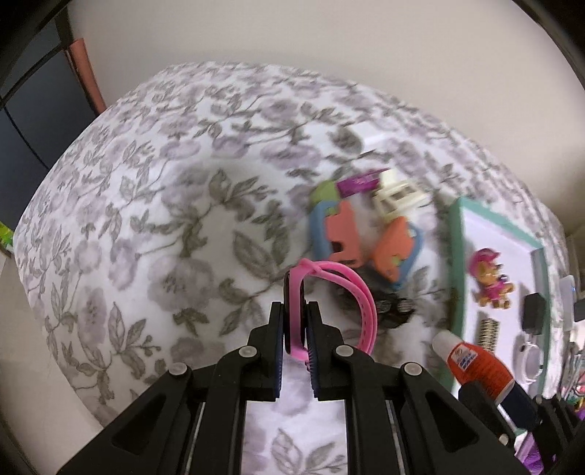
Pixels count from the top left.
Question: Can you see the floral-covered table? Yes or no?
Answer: Yes

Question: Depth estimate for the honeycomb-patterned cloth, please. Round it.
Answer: Not in the image

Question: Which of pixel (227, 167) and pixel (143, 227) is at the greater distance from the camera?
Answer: Pixel (227, 167)

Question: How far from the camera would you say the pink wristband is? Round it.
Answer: ~8 inches

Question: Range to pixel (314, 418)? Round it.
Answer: ~6 inches

